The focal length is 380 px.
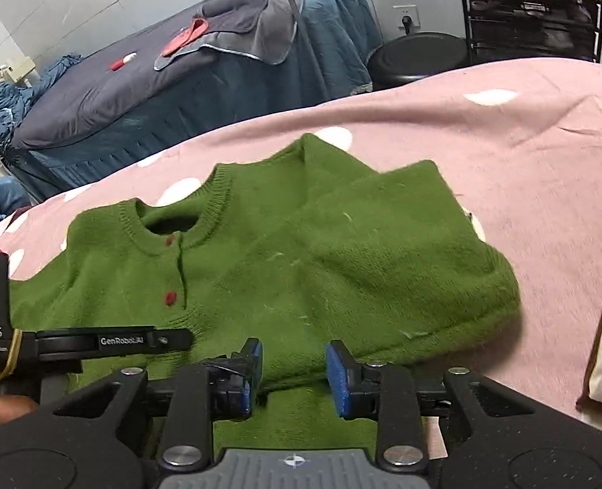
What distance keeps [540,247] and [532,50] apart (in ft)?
2.356

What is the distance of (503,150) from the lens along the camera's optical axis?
10.86 inches

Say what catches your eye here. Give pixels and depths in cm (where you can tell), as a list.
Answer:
- pink dotted bed cover [547,153]: 24.5 cm
- small green knitted cardigan [345,253]
- black stool [421,57]: 89.0 cm

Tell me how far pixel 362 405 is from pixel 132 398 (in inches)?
2.21

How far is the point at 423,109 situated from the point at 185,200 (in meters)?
0.264

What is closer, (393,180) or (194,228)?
(393,180)

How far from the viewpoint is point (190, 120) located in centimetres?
92.1

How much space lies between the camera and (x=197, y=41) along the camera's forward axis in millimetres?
714

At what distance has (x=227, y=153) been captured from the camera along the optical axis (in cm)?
47.5

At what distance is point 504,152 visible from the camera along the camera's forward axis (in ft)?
0.900

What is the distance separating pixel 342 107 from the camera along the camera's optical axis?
0.387m

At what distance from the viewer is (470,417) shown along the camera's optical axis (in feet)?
0.211

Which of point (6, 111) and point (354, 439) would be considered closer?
point (354, 439)

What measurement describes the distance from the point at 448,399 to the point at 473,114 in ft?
0.953

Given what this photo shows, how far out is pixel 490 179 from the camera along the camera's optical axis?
27.0cm

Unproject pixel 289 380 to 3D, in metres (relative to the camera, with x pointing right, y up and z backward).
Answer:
(-0.007, -0.084, -0.222)

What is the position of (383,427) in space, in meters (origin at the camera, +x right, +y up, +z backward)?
(0.016, -0.035, -0.065)

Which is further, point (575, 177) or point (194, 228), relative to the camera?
point (194, 228)
